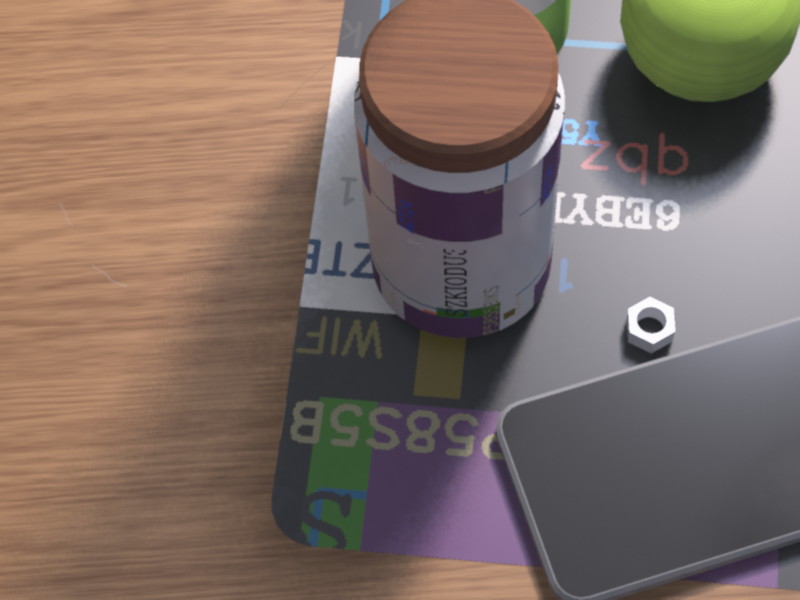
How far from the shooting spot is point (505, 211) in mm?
547

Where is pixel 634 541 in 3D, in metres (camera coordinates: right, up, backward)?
(0.079, -0.081, -0.584)

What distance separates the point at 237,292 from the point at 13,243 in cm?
8.9

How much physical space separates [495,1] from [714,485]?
7.18 inches

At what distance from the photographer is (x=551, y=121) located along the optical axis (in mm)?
537

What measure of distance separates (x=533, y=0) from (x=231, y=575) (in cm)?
23.4

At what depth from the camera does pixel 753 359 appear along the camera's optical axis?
0.61 meters

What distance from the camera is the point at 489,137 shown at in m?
0.52

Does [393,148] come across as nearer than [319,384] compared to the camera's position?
Yes

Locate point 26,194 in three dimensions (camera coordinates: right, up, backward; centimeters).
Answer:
(-14.3, 4.0, -66.4)

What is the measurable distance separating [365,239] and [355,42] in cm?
8.9

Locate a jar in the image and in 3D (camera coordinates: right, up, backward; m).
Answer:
(460, 161), at (0.018, 0.041, -0.519)

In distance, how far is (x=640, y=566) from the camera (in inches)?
22.83

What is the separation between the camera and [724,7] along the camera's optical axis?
62.0 centimetres

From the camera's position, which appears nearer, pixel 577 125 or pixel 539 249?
pixel 539 249

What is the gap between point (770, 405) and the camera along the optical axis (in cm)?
60.4

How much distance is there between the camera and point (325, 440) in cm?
61.4

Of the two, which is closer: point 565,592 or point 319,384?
point 565,592
